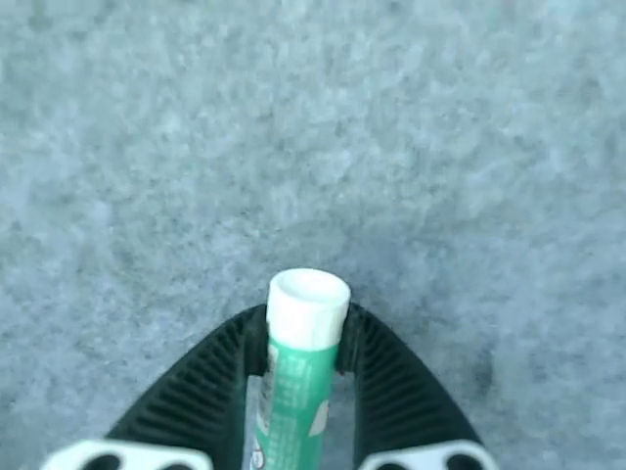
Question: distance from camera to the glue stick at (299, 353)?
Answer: Its depth is about 4.4 in.

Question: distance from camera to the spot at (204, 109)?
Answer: Its depth is about 5.1 in.

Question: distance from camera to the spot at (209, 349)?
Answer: Its depth is about 4.1 in.

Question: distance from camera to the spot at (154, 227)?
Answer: Its depth is about 5.7 in.

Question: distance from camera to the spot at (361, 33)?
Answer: Its depth is about 4.7 in.

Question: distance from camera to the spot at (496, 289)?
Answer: Its depth is about 5.6 in.

